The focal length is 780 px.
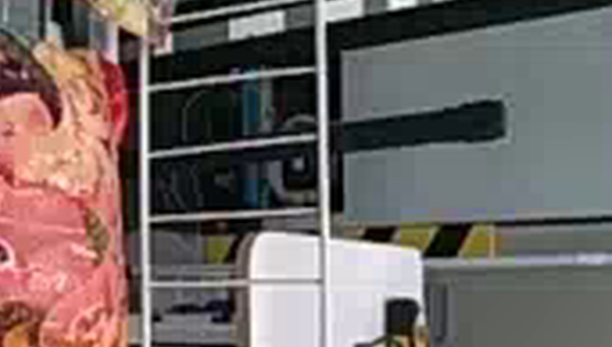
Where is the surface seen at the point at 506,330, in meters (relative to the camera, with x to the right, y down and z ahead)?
(0.471, 0.379, 1.874)

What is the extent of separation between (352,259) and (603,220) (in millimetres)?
1057

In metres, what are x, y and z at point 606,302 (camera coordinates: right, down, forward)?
(0.667, 0.294, 1.791)

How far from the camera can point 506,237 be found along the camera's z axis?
75.31 inches

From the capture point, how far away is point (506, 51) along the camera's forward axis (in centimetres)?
190.6

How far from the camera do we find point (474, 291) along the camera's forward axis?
1.923 meters

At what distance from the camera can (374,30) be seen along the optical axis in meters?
1.307

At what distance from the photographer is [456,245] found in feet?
6.232

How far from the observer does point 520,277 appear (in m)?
1.877

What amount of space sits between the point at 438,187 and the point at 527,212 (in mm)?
213

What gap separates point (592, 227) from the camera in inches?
72.85

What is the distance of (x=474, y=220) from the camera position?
6.226ft

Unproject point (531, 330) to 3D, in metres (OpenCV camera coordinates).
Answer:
(0.522, 0.373, 1.850)

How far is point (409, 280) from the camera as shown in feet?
3.719
